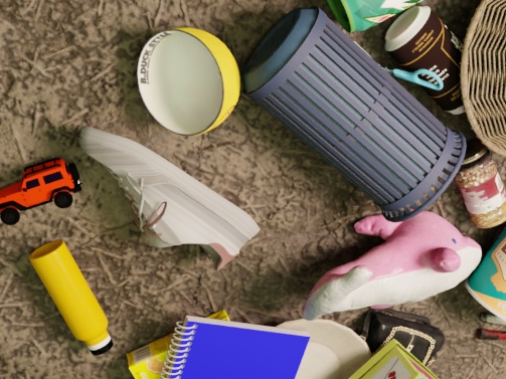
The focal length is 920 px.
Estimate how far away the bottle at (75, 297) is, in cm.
109.3
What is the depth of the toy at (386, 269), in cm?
117.2
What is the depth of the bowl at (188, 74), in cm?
103.1
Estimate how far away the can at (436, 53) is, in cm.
112.4
